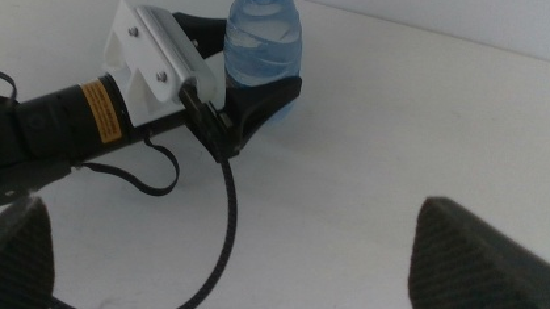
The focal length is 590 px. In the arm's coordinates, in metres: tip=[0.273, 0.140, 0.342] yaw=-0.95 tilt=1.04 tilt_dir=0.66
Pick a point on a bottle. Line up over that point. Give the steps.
Bottle: at (261, 49)
Going straight down, the gripper lands: below the image
Error right in the image ≈ 0.026 m
Error up in the image ≈ 0.252 m
Image right, in the arm's axes = (cos(yaw), sin(yaw)) = (cos(-0.95), sin(-0.95)) = (0.582, -0.813)
Image up, in the arm's axes = (-sin(yaw), cos(yaw)) = (0.813, 0.582)
Move = error right · image right + error up · image up = 0.026 · (0.582, -0.813) + 0.252 · (0.813, 0.582) = (0.220, 0.126) m
Target = tip + move = (0.273, 0.140) + (0.220, 0.126) = (0.493, 0.266) m
Length of the move = √(0.220² + 0.126²) = 0.254 m
Lined up before the move (within 0.02 m)? 0.254 ≥ 0.02, so no
